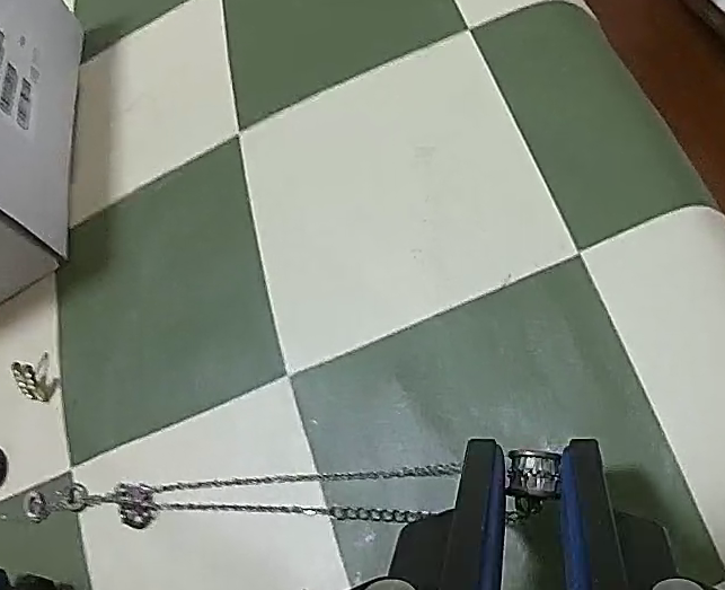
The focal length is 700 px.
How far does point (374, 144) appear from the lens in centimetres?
18.9

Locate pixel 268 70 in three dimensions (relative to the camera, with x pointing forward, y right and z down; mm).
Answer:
(216, -32, -71)

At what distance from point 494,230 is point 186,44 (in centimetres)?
14.3

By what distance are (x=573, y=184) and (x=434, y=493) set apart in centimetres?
8.1

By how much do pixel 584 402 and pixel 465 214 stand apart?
0.056m

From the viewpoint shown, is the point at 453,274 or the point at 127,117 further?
the point at 127,117

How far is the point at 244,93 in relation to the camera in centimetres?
21.6

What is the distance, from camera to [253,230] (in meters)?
0.192

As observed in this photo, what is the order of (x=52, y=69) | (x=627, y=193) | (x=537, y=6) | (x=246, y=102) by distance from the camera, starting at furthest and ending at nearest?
(x=52, y=69)
(x=246, y=102)
(x=537, y=6)
(x=627, y=193)

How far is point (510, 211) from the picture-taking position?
0.545ft

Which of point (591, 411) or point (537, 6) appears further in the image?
point (537, 6)

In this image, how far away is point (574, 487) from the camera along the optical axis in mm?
101

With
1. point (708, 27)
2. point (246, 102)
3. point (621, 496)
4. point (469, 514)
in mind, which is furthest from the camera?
point (708, 27)

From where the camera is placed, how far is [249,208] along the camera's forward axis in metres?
0.196

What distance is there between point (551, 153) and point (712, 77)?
0.612 metres

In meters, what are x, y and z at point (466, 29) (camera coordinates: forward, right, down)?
(0.194, 0.028, -0.078)

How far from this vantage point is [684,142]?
2.075ft

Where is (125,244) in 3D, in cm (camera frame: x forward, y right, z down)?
(20.9, -7.5, -1.5)

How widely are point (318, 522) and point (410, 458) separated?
27mm

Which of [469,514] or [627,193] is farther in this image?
[627,193]

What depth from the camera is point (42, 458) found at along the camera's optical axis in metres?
0.192

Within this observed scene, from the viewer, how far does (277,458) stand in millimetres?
164
